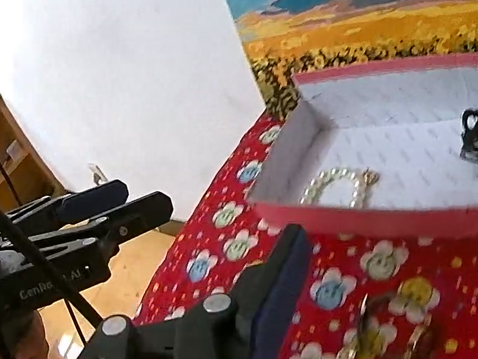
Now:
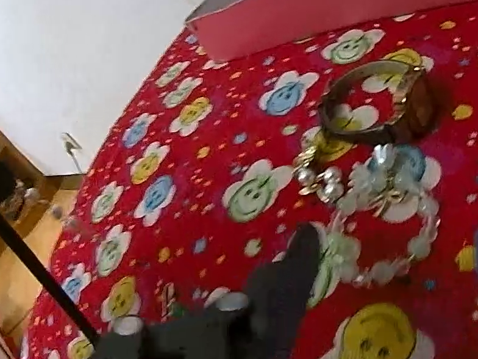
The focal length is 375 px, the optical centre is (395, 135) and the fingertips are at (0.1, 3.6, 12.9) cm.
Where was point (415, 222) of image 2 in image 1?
out of view
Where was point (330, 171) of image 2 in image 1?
out of view
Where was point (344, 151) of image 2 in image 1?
[372, 357]
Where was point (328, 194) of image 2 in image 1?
out of view
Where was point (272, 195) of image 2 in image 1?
out of view
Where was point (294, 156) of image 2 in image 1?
[337, 350]
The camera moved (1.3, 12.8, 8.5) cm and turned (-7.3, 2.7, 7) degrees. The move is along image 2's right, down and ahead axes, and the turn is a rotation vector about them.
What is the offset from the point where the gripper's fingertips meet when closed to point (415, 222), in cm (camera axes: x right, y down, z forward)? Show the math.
Match in image 1: out of view, so can't triangulate
Depth by eye ≈ 14.1 cm
Right of the camera = (x − centre x) × depth / focal length = (415 − 395) × 14.1 / 375 = 0.8 cm
Down from the camera = (y − centre y) × depth / focal length = (222 − 135) × 14.1 / 375 = 3.3 cm
From the fingertips = (right, down, depth) − fingertips = (0.8, 3.3, 14.1) − (0.1, 3.6, 12.9) = (0.7, -0.3, 1.2) cm
If I closed now, would that point be between the fingertips? maybe
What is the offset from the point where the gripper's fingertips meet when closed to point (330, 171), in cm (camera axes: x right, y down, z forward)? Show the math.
Match in image 1: out of view, so can't triangulate
Depth by eye ≈ 16.5 cm
Right of the camera = (x − centre x) × depth / focal length = (330 − 395) × 16.5 / 375 = -2.9 cm
Down from the camera = (y − centre y) × depth / focal length = (171 − 135) × 16.5 / 375 = 1.6 cm
From the fingertips = (right, down, depth) − fingertips = (-2.9, 1.6, 16.5) − (0.1, 3.6, 12.9) = (-3.0, -2.0, 3.6) cm
If I closed now, would that point be between the fingertips? no
